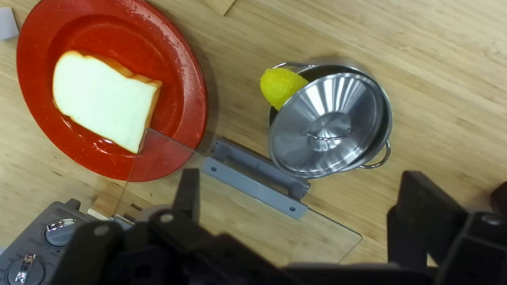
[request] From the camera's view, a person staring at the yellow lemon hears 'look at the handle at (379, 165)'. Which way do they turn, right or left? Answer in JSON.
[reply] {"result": "right"}
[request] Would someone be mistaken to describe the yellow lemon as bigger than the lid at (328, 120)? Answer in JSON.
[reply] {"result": "yes"}
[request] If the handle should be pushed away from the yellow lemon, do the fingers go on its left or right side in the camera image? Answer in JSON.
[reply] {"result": "left"}
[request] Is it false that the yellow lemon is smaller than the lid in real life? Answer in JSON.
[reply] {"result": "no"}
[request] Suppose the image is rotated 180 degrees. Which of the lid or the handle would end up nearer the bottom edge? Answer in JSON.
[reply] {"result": "the lid"}
